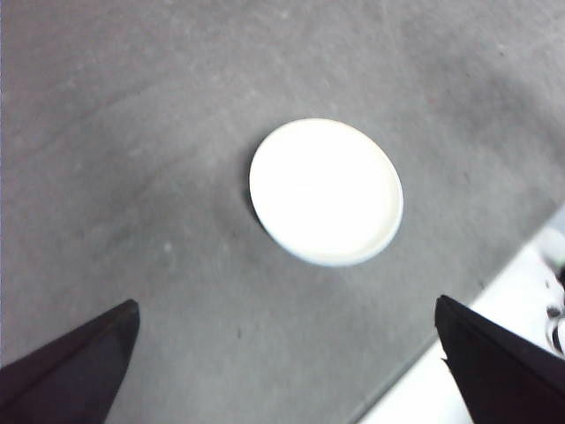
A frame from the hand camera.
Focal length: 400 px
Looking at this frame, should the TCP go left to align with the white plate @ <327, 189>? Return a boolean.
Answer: false
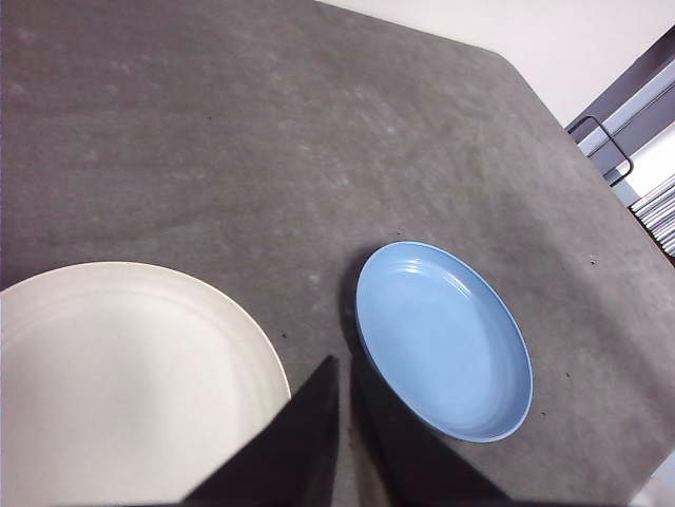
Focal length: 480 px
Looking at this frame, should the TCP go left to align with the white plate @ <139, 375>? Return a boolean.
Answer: true
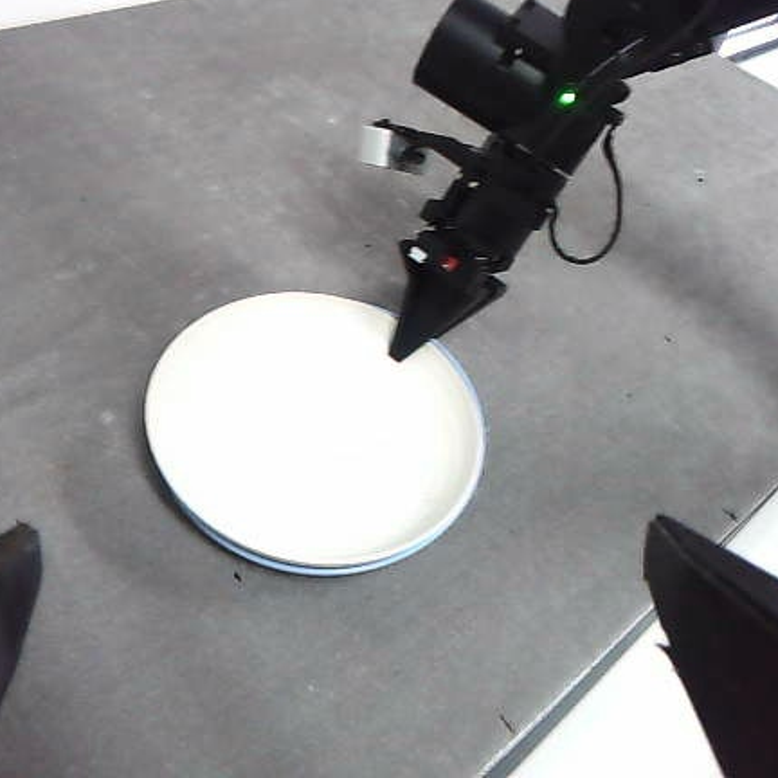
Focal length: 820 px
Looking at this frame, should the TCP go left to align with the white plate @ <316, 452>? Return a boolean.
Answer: true
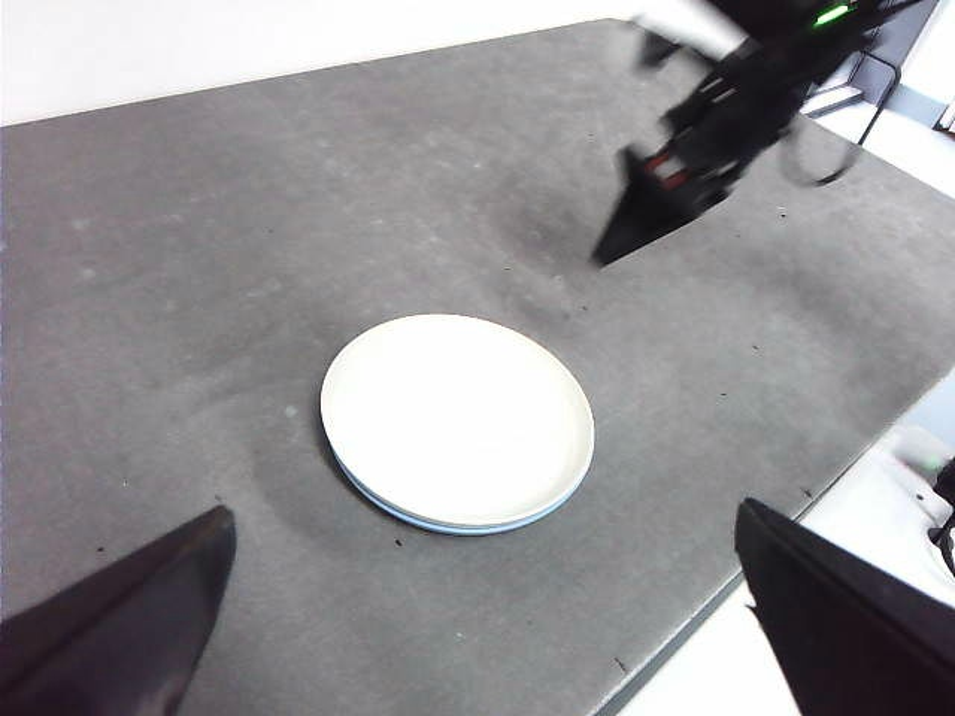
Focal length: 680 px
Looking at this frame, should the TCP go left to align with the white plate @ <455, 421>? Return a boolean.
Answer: true
